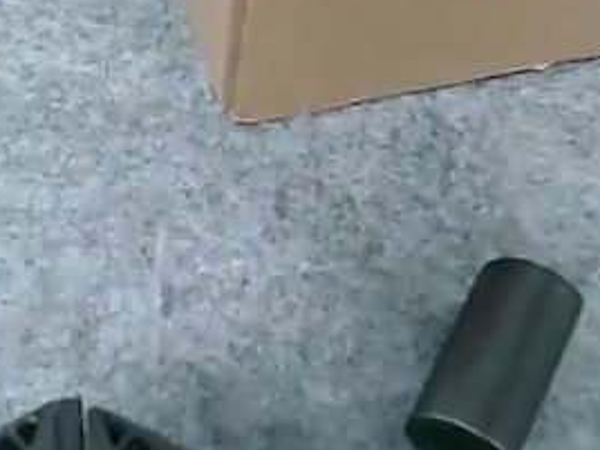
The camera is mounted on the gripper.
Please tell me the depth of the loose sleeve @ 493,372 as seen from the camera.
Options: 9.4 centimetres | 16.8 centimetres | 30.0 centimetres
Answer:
16.8 centimetres
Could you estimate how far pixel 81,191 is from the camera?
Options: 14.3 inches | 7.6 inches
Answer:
7.6 inches
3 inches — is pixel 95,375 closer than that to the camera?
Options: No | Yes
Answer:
No
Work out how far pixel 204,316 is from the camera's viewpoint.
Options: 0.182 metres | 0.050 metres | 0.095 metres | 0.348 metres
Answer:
0.182 metres
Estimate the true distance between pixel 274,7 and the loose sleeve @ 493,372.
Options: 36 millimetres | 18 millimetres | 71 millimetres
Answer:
71 millimetres
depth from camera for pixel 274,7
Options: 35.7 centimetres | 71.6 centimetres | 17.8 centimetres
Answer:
17.8 centimetres
